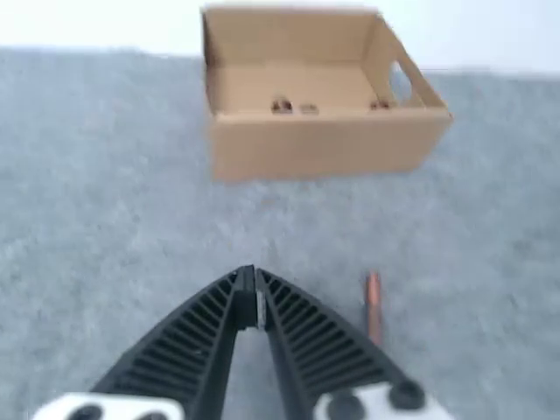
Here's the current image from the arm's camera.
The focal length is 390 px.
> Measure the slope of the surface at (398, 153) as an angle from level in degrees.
87 degrees
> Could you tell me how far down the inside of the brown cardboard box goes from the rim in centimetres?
6.6 cm
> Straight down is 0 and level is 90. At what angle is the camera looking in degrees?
40 degrees
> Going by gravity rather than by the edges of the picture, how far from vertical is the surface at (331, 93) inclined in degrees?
89 degrees
